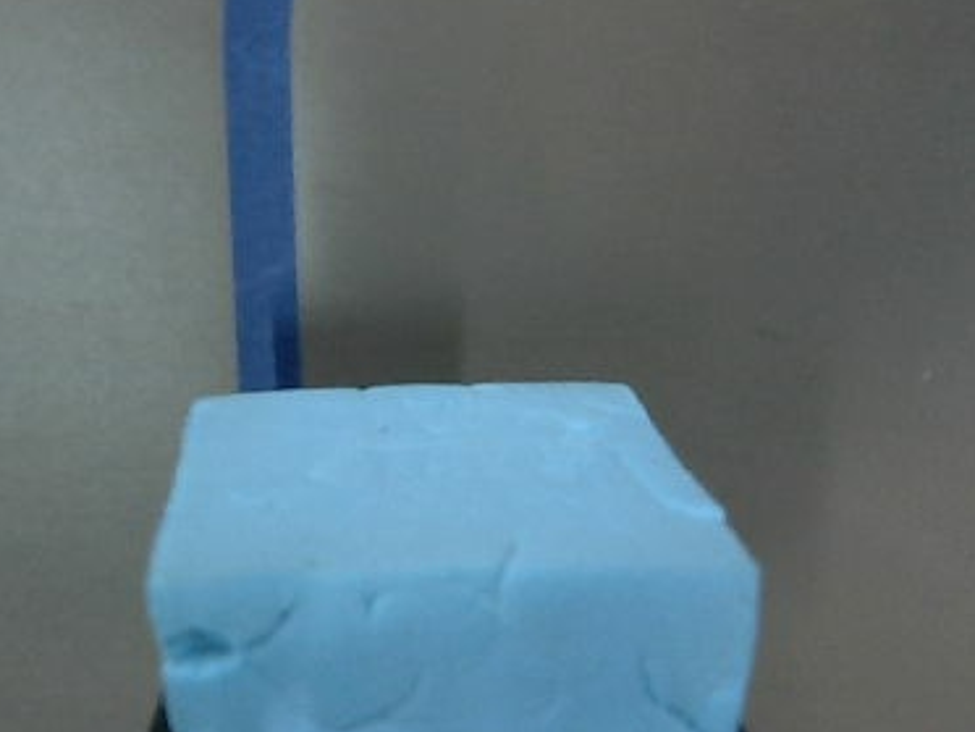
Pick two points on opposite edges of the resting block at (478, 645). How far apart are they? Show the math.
Actual size ≈ 5.7 cm
Endpoints: (161, 645), (753, 645)
Size in the image = 753 - 161 = 592 px
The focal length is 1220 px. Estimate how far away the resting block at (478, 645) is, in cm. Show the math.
Depth = focal length × actual size / size in the image = 1220 × 5.7 / 592 = 11.7 cm
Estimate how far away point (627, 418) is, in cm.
14.5
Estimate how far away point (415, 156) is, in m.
0.185
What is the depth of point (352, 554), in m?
0.117
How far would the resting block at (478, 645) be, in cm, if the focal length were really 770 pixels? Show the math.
Depth = focal length × actual size / size in the image = 770 × 5.7 / 592 = 7.4 cm
